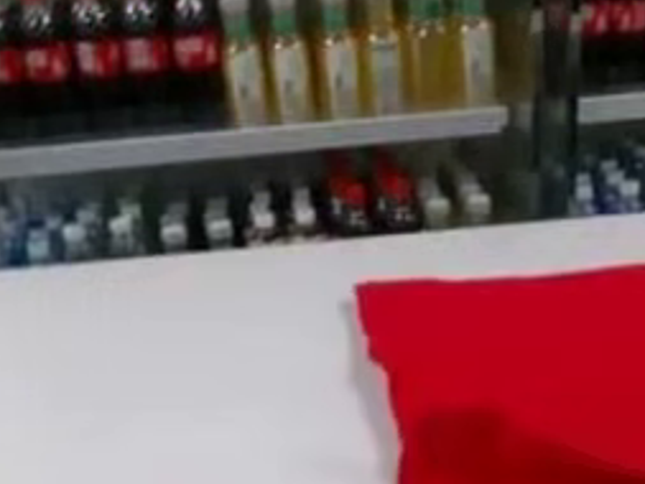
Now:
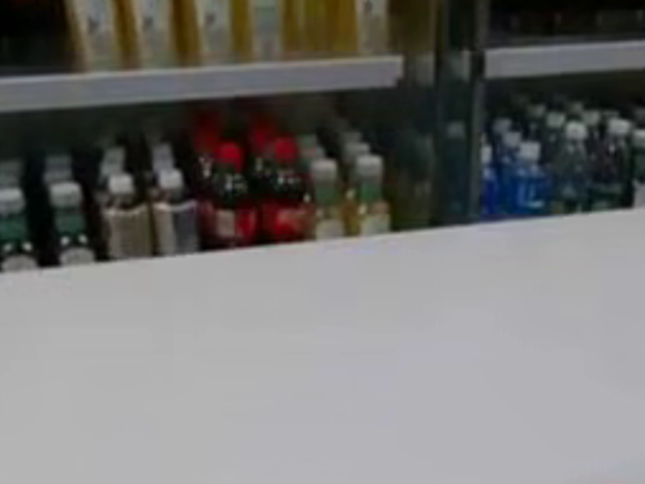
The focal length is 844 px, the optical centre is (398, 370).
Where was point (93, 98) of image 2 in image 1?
[245, 148]
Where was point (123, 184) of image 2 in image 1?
[266, 220]
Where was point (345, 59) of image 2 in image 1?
[456, 111]
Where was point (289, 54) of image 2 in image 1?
[407, 108]
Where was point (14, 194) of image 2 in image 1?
[179, 229]
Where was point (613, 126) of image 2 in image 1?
out of view
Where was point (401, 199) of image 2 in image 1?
hidden
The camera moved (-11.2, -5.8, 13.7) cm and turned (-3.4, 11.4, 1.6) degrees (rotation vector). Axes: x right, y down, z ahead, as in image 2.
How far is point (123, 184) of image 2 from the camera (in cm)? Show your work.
Same point in image 1: (266, 220)
Lens distortion: small
Corrected for the turn = (266, 220) rotated by (3.4, -11.4, -1.6) degrees = (78, 164)
Disparity in x = 78 - 123 = -45 px
Pixels from centre = 78 - 398 = -320 px
Depth = (focal length · move right - pixels from centre · move ahead) / disparity = (844 · (-11.2) - (-320) · 13.7) / (-45) = (-9452.8 - (-4384)) / (-45) = -5068.8 / (-45) = 112.6 cm
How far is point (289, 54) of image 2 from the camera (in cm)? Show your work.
Same point in image 1: (407, 108)
Lens distortion: small
Corrected for the turn = (407, 108) rotated by (3.4, -11.4, -1.6) degrees = (227, 48)
Disparity in x = 227 - 289 = -62 px
Pixels from centre = 227 - 398 = -171 px
Depth = (focal length · move right - pixels from centre · move ahead) / disparity = (844 · (-11.2) - (-171) · 13.7) / (-62) = (-9452.8 - (-2342.7)) / (-62) = -7110.1 / (-62) = 114.7 cm
